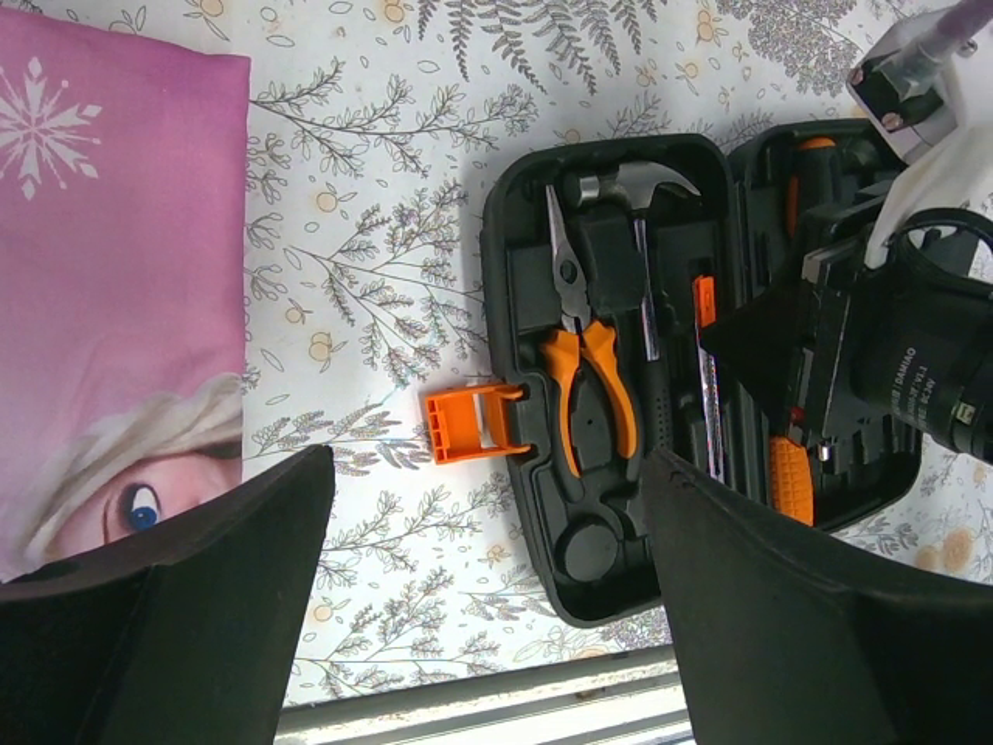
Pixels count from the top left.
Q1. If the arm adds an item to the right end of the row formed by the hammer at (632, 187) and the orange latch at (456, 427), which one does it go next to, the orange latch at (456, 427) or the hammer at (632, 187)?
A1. the hammer

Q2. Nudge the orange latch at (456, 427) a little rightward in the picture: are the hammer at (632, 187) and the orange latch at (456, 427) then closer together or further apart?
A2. closer together

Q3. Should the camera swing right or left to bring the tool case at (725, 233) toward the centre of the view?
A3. right

